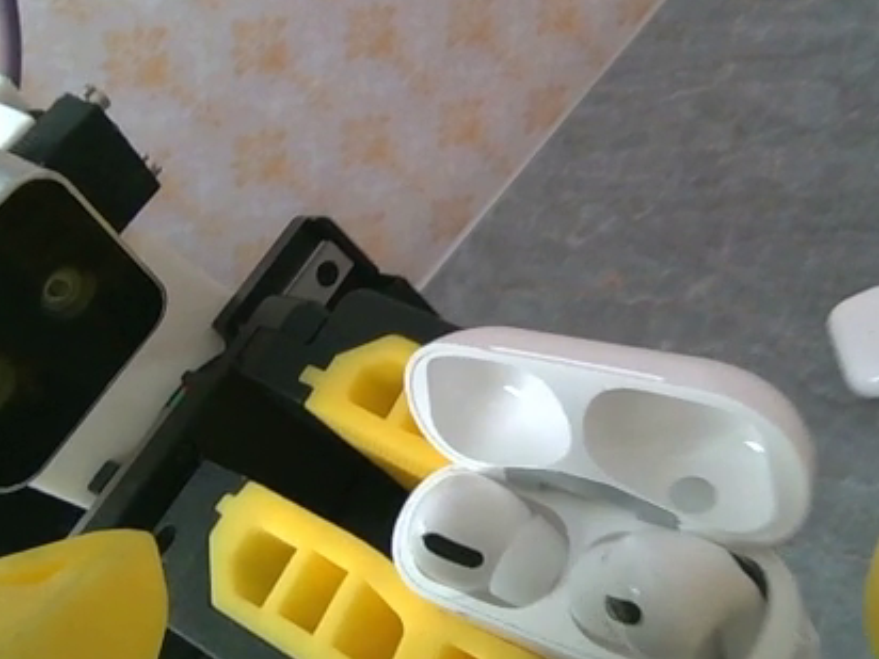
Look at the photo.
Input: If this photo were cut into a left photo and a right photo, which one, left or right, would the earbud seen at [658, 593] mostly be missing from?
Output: Left.
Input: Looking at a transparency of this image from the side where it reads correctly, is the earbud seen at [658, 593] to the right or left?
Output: Right.
